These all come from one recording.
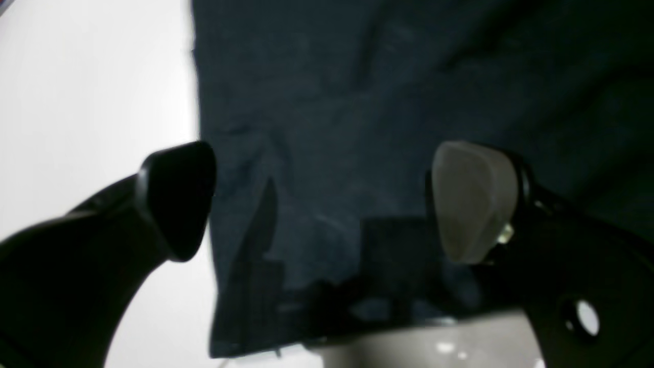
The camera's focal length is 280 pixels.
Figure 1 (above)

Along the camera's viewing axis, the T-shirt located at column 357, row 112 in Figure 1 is one hundred sixty-two millimetres out.
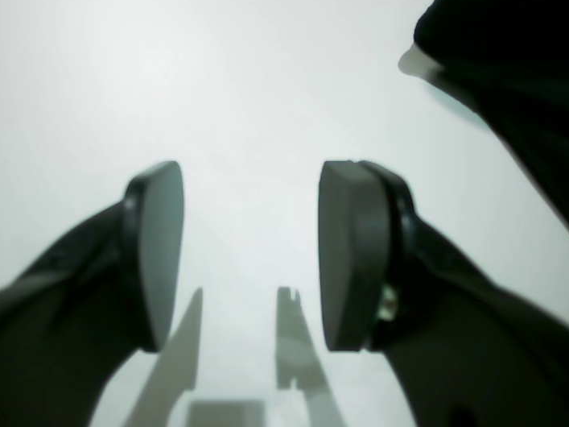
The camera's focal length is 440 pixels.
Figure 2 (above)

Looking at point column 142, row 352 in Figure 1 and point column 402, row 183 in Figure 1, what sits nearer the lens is point column 402, row 183 in Figure 1.
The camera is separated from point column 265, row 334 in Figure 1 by one hundred fifty-six millimetres.
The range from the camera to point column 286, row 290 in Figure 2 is two hundred fourteen millimetres.
